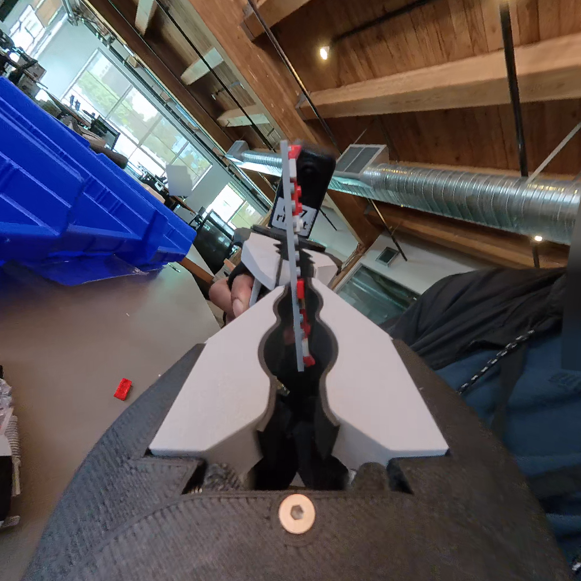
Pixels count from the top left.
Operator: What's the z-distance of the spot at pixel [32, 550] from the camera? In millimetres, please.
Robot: I'd estimate 114 millimetres.
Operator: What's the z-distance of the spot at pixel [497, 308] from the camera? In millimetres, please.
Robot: I'd estimate 327 millimetres.
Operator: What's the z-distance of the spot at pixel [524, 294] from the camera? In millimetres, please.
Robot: I'd estimate 330 millimetres.
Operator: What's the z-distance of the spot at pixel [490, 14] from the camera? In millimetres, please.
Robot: I'd estimate 2396 millimetres.
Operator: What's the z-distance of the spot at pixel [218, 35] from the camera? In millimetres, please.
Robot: I'd estimate 4256 millimetres.
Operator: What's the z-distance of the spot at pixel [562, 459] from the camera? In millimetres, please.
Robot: I'd estimate 204 millimetres.
